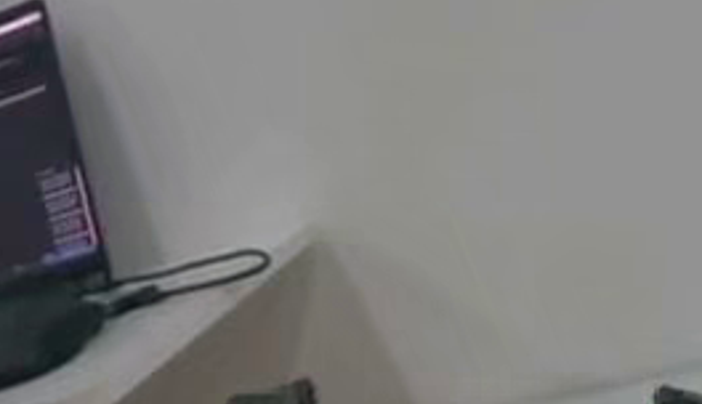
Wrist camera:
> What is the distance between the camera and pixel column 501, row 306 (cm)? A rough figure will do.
That's 75 centimeters.
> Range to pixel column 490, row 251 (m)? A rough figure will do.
That's 0.75 meters.
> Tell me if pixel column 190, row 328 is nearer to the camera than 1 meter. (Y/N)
Y
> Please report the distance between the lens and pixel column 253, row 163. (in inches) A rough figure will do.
That's 32 inches.
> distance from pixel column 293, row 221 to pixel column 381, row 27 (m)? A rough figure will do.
About 0.19 meters, straight-line.
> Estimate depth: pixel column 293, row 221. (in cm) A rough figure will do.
It's 80 centimeters away.
